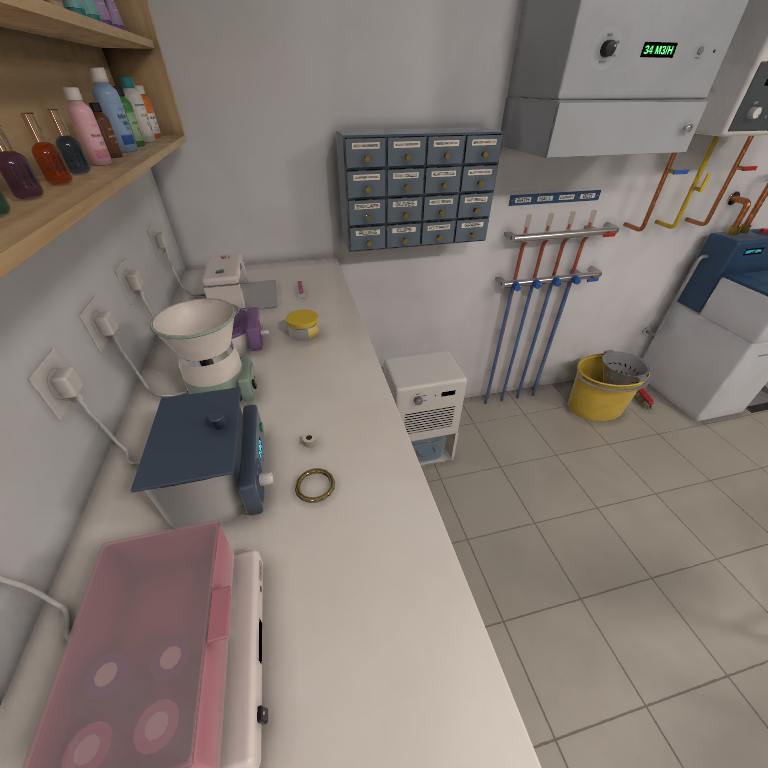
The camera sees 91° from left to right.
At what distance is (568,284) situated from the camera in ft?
5.709

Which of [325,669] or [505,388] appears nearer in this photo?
[325,669]

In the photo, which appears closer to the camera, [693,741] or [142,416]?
[142,416]

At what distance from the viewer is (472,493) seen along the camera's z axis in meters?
1.654

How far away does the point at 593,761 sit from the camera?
1.002 metres

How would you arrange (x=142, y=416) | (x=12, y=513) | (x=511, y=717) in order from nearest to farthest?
(x=511, y=717), (x=12, y=513), (x=142, y=416)

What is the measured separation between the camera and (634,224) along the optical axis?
170.8cm

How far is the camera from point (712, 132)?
1.259 m

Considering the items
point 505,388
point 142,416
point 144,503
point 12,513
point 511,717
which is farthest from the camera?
point 505,388

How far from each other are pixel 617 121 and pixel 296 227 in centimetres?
107.2

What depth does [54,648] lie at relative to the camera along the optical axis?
45.5cm

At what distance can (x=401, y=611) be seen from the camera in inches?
19.21

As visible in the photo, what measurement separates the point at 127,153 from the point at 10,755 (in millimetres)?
977

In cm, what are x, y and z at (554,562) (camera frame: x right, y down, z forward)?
(64.9, 68.0, 141.7)

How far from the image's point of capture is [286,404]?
0.801 meters

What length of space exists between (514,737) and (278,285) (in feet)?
4.041

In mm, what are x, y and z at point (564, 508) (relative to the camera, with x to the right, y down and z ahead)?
(774, 534, 1597)

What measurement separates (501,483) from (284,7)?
71.63 inches

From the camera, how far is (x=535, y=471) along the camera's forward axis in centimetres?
174.9

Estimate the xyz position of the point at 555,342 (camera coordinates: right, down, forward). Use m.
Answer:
(0.945, -0.229, 2.052)

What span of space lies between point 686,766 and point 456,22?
86.52 inches

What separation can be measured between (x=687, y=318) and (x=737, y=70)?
1130mm

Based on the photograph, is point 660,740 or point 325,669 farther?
point 660,740
